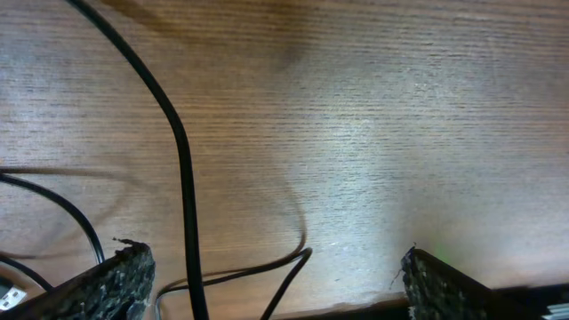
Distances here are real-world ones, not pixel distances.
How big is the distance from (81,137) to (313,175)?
0.345 feet

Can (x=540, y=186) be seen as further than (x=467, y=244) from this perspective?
No

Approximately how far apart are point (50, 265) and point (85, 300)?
15.0 centimetres

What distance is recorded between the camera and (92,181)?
0.13 meters

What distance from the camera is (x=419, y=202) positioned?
0.597 ft

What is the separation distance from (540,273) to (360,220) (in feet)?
0.88

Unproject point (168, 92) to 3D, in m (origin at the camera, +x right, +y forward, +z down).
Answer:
(-0.044, 0.109, -0.026)

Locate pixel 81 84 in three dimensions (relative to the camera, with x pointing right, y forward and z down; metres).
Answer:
(-0.073, 0.102, -0.027)

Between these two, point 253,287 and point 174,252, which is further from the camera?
point 253,287

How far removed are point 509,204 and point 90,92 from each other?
0.25m

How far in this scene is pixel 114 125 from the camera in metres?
0.12

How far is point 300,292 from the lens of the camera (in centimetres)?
25.0

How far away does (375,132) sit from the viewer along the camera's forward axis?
137 millimetres

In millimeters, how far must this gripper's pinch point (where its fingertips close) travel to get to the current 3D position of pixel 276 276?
141

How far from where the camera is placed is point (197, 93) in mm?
111

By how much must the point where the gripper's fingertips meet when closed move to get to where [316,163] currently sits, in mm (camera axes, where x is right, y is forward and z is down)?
(16, 50, -32)

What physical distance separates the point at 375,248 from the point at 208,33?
186mm

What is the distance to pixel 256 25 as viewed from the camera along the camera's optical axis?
0.10 m

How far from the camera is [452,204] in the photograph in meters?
0.19

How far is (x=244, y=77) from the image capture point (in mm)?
109

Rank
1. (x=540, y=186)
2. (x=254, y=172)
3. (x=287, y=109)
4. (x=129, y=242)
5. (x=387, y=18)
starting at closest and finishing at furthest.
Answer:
(x=387, y=18), (x=287, y=109), (x=254, y=172), (x=129, y=242), (x=540, y=186)

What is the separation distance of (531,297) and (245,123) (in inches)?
16.65

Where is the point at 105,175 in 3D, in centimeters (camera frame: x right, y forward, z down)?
(-8.3, 13.1, 0.7)

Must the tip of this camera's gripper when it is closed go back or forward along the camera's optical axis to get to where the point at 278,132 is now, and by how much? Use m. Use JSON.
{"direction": "forward", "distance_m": 0.034}

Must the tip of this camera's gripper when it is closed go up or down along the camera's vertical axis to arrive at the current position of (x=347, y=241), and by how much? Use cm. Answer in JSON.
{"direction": "down", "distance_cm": 2.3}

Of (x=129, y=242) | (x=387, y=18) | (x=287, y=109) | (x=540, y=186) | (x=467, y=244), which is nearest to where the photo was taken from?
(x=387, y=18)

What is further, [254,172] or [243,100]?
[254,172]
